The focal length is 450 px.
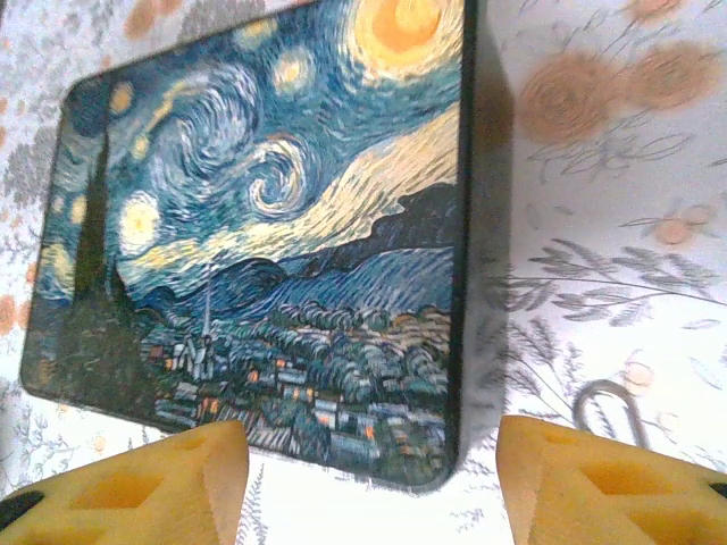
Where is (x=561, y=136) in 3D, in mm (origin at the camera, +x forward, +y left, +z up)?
(206, -91, 63)

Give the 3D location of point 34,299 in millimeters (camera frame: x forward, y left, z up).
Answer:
(243, 184, -15)

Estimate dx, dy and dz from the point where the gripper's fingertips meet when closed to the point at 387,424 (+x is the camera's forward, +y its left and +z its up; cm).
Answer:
(4.4, -0.5, -1.1)

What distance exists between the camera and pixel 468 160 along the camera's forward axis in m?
0.138

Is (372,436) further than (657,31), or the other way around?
(657,31)

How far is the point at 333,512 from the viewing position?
0.235 metres

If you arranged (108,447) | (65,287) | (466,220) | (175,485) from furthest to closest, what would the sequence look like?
(108,447), (65,287), (466,220), (175,485)

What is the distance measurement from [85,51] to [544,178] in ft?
1.461

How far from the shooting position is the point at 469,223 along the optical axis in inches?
5.39

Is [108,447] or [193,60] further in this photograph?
[108,447]

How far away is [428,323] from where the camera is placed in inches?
5.32

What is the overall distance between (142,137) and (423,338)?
173 mm

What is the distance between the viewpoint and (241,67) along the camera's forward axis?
18.9cm

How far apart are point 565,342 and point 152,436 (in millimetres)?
274

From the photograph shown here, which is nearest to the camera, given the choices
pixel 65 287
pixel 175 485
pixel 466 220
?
pixel 175 485

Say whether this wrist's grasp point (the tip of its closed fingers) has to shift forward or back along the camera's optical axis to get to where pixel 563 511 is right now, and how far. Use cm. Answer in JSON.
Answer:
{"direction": "back", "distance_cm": 2.9}

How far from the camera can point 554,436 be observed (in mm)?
79

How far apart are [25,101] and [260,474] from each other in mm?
471

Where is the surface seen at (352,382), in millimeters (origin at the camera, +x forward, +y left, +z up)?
(144, 5, -36)

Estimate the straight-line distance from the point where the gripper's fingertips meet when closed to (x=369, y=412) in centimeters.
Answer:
4.8

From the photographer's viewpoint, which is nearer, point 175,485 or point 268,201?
point 175,485

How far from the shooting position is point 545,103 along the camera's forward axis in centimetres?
21.2

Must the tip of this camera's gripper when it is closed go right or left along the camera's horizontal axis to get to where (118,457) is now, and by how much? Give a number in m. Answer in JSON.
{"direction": "left", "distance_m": 0.044}

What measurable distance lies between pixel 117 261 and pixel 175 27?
247mm

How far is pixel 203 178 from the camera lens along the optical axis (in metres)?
0.190

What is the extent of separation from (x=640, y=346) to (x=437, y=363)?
10.3 cm

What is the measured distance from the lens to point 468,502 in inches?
8.02
